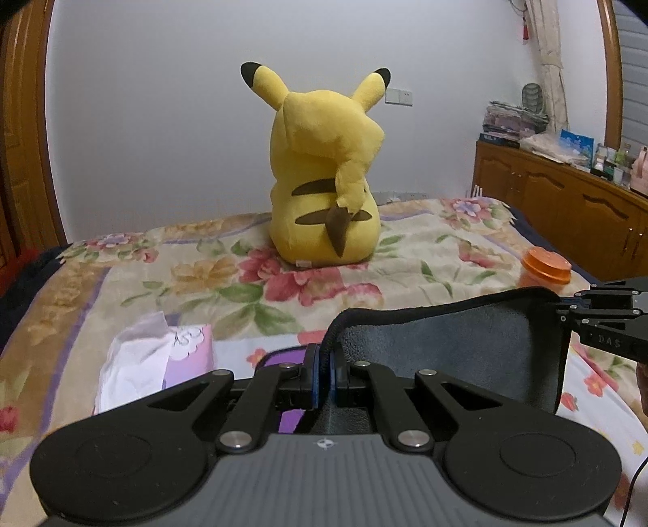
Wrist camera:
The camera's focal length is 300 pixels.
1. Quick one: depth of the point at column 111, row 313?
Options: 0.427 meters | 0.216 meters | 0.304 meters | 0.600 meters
0.427 meters
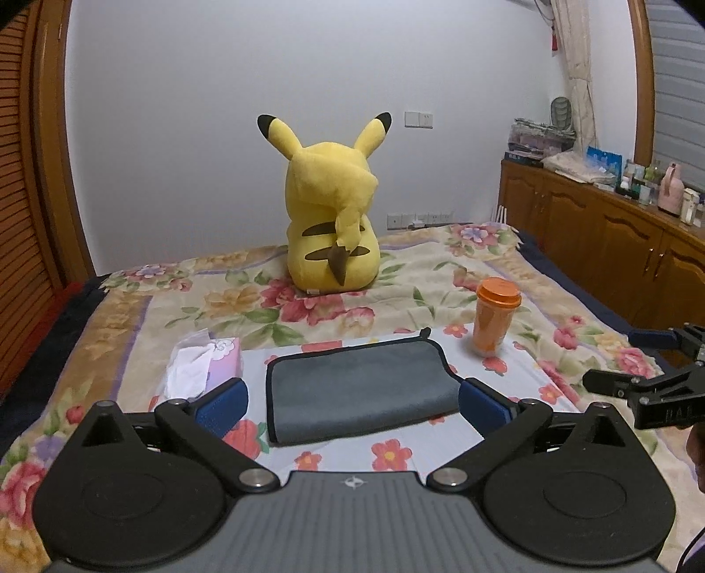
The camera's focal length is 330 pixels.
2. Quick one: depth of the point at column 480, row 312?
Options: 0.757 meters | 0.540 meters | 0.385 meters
0.540 meters
